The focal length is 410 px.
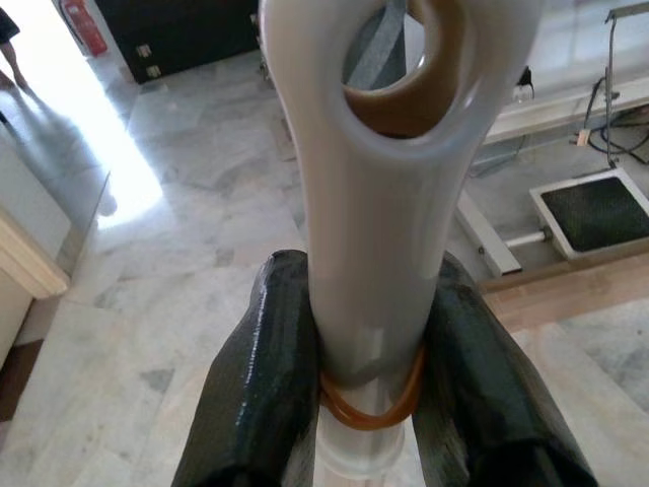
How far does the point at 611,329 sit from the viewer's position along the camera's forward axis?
87.8 centimetres

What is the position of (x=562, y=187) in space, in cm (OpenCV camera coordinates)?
(59.4, -14.0, 105.0)

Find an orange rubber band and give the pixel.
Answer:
(369, 419)

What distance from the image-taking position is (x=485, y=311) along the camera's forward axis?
0.220 feet

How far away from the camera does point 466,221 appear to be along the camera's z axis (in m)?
1.062

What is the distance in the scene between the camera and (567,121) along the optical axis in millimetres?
1128

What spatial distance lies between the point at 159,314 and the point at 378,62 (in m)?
0.873

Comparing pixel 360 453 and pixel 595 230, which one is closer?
pixel 360 453

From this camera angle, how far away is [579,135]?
3.493 feet

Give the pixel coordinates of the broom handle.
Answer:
[380,204]

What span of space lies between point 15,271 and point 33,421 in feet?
1.511

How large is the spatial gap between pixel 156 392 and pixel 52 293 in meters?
0.584

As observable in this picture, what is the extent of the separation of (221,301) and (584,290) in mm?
876

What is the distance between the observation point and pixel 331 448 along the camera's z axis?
0.289ft

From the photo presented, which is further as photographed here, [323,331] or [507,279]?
[507,279]

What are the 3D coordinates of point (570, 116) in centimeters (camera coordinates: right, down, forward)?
(65.4, -34.2, 111.7)

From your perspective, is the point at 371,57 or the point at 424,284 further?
the point at 371,57

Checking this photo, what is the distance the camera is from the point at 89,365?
1.050 meters

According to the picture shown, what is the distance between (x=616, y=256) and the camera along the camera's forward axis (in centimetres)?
89.7
